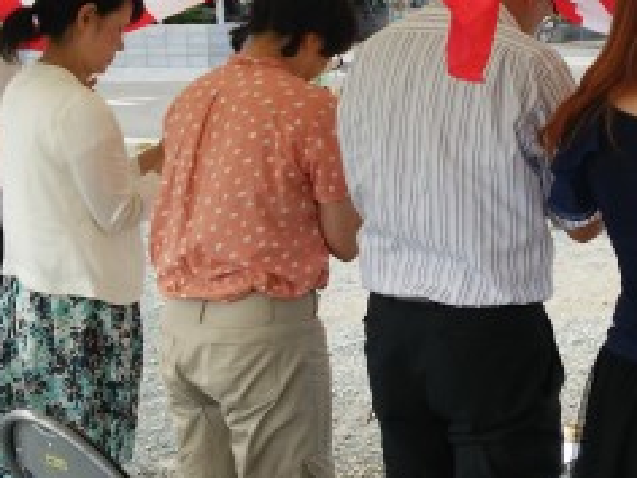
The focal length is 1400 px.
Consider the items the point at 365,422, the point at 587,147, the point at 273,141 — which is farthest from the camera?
the point at 365,422

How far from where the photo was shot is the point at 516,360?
2.54m

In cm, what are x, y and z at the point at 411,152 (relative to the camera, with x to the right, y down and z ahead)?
(17, -16, 258)

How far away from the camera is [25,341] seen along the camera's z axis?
319cm

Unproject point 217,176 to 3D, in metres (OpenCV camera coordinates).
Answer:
(-0.20, -0.13, 2.94)

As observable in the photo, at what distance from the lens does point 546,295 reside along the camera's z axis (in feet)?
8.43

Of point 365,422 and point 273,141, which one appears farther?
point 365,422

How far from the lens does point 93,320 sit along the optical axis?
3.20 m

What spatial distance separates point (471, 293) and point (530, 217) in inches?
7.0

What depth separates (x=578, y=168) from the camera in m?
2.32

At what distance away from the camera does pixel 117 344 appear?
3.27 metres

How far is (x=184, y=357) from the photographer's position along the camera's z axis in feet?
10.0

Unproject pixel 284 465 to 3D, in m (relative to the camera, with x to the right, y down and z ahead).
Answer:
(-0.07, 0.48, 3.07)

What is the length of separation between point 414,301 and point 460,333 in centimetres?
11

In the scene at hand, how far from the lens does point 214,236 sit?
2923 mm

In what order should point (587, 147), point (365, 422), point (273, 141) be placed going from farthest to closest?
point (365, 422) > point (273, 141) > point (587, 147)

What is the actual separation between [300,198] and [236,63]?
32 cm

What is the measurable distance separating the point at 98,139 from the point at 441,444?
975mm

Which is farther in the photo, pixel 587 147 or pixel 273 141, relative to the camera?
pixel 273 141

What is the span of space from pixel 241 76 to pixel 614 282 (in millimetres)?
4682

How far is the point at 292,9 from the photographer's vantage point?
299 cm

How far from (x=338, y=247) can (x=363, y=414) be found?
90.9 inches

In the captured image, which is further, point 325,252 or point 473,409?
point 325,252
